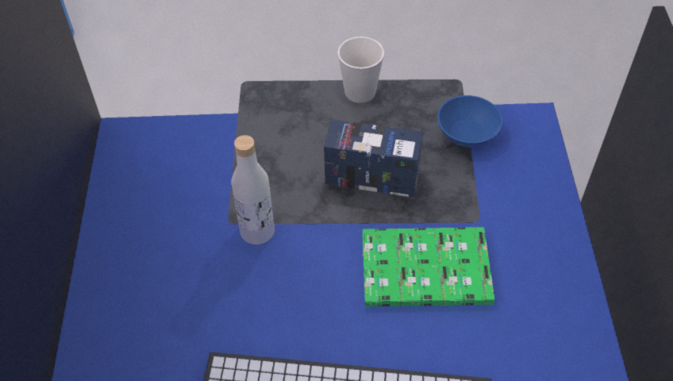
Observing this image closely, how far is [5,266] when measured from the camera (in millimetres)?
1113

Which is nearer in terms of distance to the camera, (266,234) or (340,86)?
(266,234)

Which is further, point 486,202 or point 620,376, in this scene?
point 486,202

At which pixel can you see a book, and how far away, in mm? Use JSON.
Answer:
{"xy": [426, 267], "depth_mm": 1368}

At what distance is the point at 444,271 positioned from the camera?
1362 mm

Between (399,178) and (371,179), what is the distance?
5.1cm

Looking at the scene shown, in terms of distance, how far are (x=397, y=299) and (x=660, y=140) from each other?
0.545 metres

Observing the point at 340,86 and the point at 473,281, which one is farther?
the point at 340,86

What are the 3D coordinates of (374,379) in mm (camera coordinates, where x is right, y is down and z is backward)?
(57, 284, -1246)

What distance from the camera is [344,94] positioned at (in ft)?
5.368

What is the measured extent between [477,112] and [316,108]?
1.020 ft

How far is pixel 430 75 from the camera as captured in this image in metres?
2.621

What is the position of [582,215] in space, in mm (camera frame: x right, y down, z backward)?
(431, 44, -1449)

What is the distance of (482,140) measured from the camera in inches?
61.07

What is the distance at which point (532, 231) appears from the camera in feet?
4.690

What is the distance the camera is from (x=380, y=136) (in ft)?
4.680

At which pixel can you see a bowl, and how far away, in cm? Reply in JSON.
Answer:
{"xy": [469, 121], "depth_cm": 158.2}

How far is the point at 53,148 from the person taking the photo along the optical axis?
1330 mm

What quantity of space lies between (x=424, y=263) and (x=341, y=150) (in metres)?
0.238
